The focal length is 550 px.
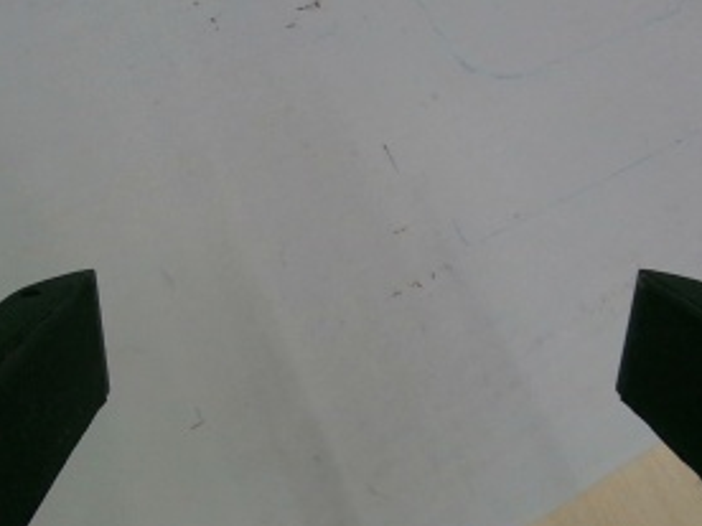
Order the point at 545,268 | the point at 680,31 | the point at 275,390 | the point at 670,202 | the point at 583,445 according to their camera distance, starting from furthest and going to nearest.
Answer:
the point at 680,31, the point at 670,202, the point at 545,268, the point at 583,445, the point at 275,390

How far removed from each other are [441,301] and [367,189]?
0.07 meters

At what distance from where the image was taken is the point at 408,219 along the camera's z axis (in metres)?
0.28

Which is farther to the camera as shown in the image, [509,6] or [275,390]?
[509,6]

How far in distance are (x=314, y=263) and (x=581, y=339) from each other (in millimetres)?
136

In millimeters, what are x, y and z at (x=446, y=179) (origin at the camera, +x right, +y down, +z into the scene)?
(48, -43, 287)

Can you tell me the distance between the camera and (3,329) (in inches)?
2.76

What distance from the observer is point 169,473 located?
0.23m

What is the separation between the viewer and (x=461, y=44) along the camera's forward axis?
1.021 ft

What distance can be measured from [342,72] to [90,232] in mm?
151

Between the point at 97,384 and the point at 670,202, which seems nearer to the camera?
the point at 97,384

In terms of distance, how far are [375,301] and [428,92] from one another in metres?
0.12

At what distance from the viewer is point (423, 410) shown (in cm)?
25.4

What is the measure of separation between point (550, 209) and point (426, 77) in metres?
0.10

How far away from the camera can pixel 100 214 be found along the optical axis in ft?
0.81

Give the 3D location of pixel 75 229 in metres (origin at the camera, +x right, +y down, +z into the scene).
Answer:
(-0.126, -0.015, 0.244)

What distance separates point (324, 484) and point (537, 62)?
0.826 ft

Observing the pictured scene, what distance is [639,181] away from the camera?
0.31 metres

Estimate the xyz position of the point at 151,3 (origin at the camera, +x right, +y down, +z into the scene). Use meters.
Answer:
(-0.105, -0.136, 0.281)

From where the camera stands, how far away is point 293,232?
0.26 meters

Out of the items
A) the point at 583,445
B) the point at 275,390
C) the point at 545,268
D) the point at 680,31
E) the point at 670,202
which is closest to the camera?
the point at 275,390

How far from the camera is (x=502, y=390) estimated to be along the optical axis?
0.863 ft

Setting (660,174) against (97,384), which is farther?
(660,174)
